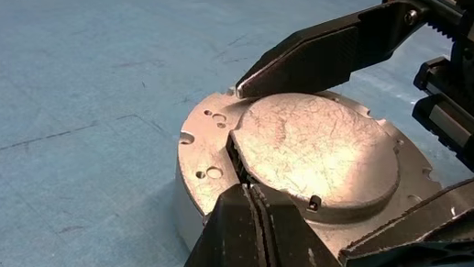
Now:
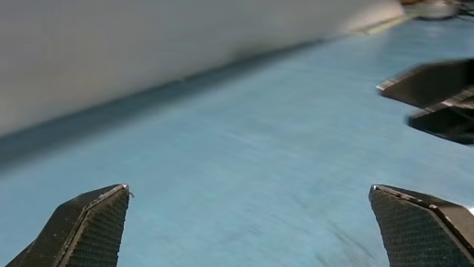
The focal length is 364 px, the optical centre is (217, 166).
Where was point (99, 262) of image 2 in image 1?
on the gripper
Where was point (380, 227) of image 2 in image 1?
on the gripper
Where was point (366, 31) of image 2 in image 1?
out of view
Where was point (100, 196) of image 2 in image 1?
on the gripper
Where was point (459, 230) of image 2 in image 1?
on the gripper
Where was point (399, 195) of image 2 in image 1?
on the gripper
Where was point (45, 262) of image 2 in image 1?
on the gripper
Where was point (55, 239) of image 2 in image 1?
on the gripper
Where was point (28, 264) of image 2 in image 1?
on the gripper
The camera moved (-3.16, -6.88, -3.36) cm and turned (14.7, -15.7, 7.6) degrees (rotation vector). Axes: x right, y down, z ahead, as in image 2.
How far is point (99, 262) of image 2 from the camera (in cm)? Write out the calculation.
Same point in image 1: it moves with the camera, so can't triangulate
Depth ≈ 8.2 cm
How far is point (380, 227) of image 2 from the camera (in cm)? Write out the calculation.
Same point in image 1: it moves with the camera, so can't triangulate
Depth ≈ 10.2 cm
